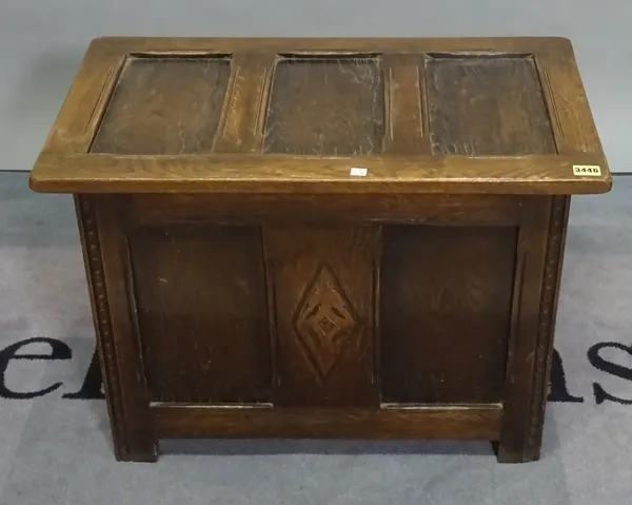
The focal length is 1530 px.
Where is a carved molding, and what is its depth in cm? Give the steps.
Position in the image: (101, 317)
Edges: (82, 195), (122, 452)
Span in pixels = √((122 − 82)² + (452 − 195)²) = 260 px
Actual span ≈ 37.9 cm
Depth = focal length × actual span ÷ span in pixels = 1530 × 37.9 ÷ 260 = 223.0 cm
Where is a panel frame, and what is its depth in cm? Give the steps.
Position in the image: (333, 172)
Edges: (51, 134), (594, 130)
Span in pixels = √((594 − 51)² + (134 − 130)²) = 543 px
Actual span ≈ 74.0 cm
Depth = focal length × actual span ÷ span in pixels = 1530 × 74.0 ÷ 543 = 208.5 cm
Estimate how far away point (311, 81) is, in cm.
232.3
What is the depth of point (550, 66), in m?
2.32
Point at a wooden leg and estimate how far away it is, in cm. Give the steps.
Position in the image: (116, 332)
Edges: (91, 197), (139, 461)
Span in pixels = √((139 − 91)² + (461 − 197)²) = 268 px
Actual span ≈ 39.5 cm
Depth = focal length × actual span ÷ span in pixels = 1530 × 39.5 ÷ 268 = 225.5 cm
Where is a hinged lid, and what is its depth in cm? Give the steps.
Position in the image: (326, 117)
Edges: (56, 121), (591, 117)
Span in pixels = √((591 − 56)² + (121 − 117)²) = 535 px
Actual span ≈ 77.3 cm
Depth = focal length × actual span ÷ span in pixels = 1530 × 77.3 ÷ 535 = 221.1 cm
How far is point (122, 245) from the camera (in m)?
2.16
